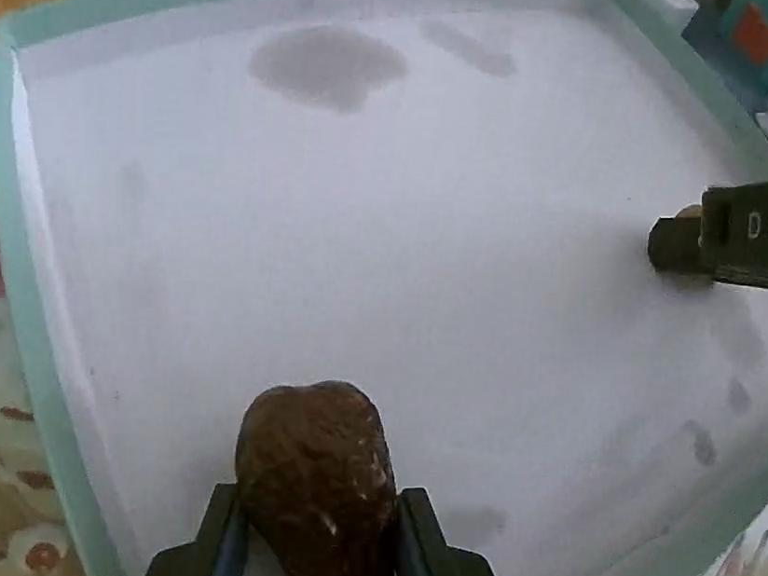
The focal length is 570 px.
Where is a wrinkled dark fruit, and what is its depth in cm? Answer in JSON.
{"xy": [315, 484], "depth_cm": 10.0}
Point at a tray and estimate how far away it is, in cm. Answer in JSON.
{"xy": [398, 176], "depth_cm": 17.3}
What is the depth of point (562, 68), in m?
0.215
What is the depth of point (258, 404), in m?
0.112
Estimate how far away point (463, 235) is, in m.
0.168
